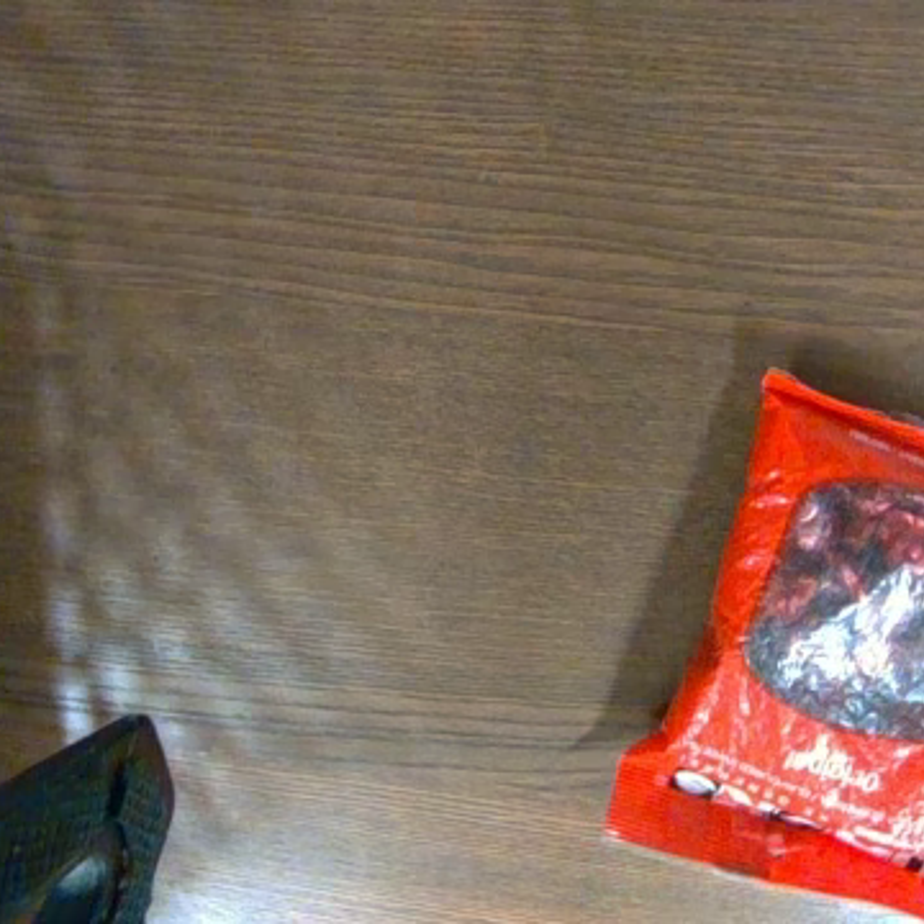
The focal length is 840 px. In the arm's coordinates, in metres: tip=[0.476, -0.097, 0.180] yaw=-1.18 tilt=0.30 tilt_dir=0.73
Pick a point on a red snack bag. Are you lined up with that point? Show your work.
Red snack bag: at (915, 540)
Going straight down, the gripper lands at: (639, 467)
Offset right in the image ~ 0.083 m
Offset up in the image ~ -0.014 m
Image right, in the arm's axes = (cos(yaw), sin(yaw)) = (cos(-1.18), sin(-1.18)) = (0.381, -0.925)
Image up, in the arm's axes = (-sin(yaw), cos(yaw)) = (0.925, 0.381)
Move = offset right * image right + offset up * image up = 0.083 * (0.381, -0.925) + (-0.014) * (0.925, 0.381) = (0.019, -0.082) m
Target = tip + move = (0.476, -0.097) + (0.019, -0.082) = (0.495, -0.179) m
Length of the move = sqrt(0.019**2 + (-0.082)**2) = 0.084 m
Lined up (within 0.02 m)? 0.084 >= 0.02, so no
